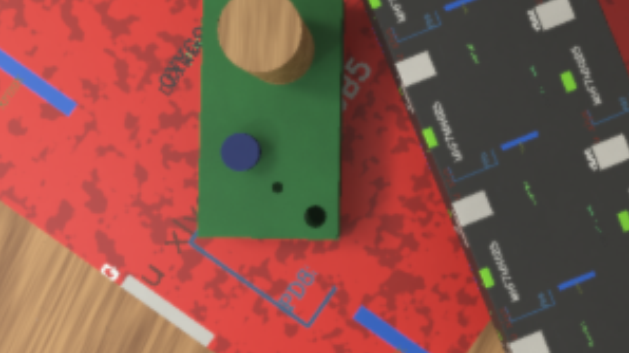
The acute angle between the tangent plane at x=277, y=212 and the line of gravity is 90 degrees.
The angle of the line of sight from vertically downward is 6 degrees.
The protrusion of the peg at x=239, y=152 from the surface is 0.7 centimeters.
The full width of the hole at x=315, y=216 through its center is 1.1 centimeters.
